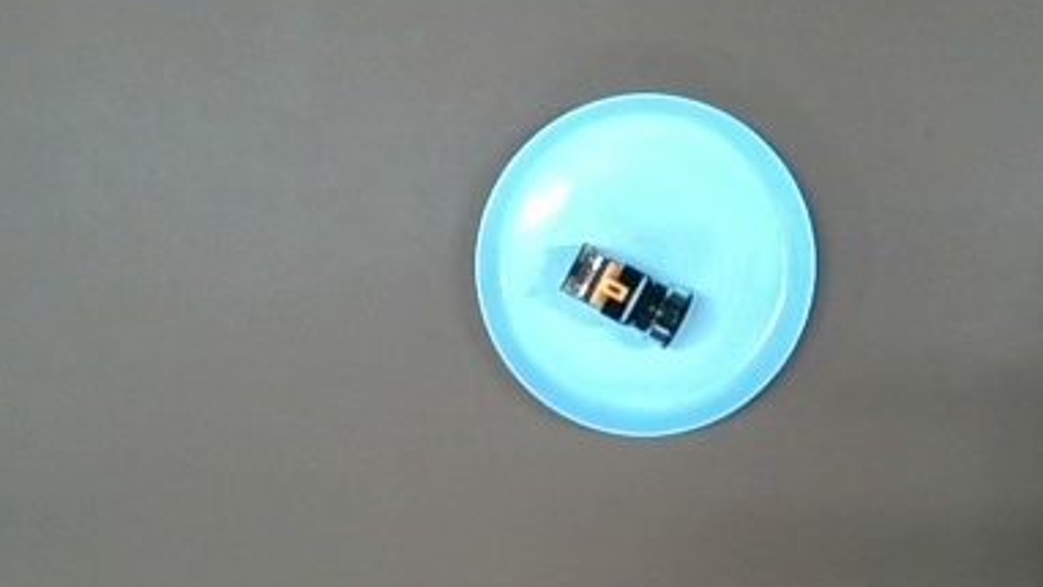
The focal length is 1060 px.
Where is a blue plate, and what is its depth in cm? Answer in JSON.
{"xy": [749, 203], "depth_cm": 58.4}
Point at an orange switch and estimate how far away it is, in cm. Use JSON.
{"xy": [629, 288], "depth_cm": 56.2}
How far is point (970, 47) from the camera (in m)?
0.57
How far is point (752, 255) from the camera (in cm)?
58.9
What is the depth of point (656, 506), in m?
0.62
